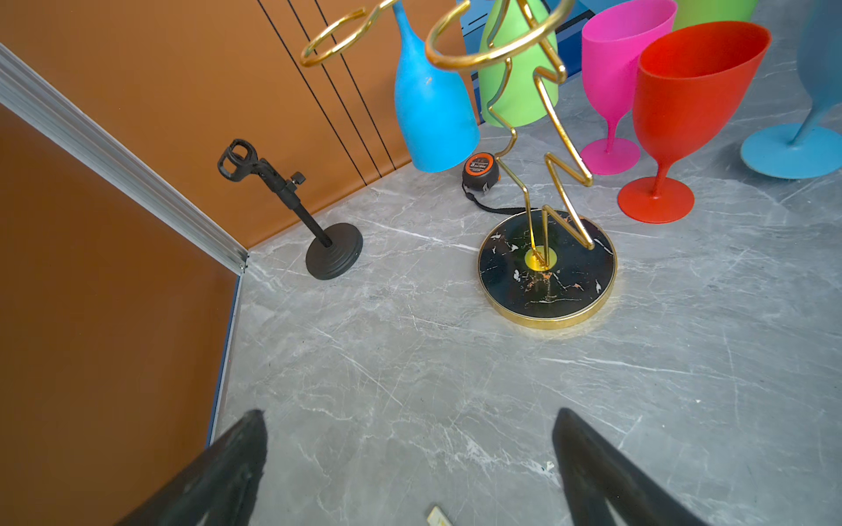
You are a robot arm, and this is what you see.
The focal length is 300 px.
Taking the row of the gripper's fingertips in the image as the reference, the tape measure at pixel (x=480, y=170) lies above it.
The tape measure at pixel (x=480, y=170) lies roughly 42.4 centimeters from the fingertips.
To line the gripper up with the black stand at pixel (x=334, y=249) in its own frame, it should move 13.4 centimeters left and 13.0 centimeters down.
